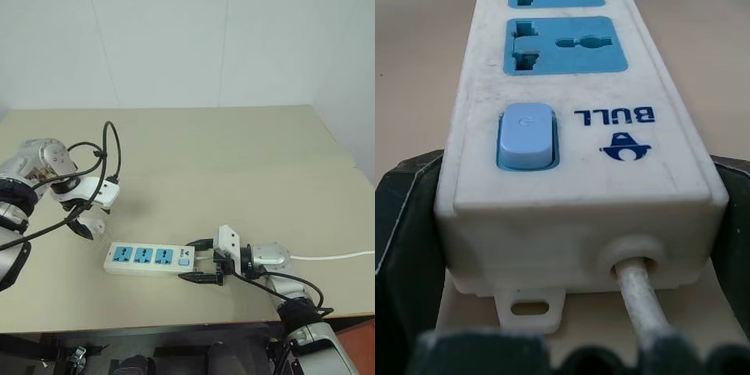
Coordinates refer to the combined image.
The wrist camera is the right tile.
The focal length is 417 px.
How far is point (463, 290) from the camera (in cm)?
8.5
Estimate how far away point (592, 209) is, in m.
0.072
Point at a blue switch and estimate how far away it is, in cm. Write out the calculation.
Location: (526, 136)
Endpoints: (499, 136), (556, 136)
Span in the image = 556 - 499 = 57 px
Actual span ≈ 1.1 cm
Distance = focal length × actual span / span in the image = 417 × 1.1 / 57 = 8.0 cm
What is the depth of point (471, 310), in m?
0.097
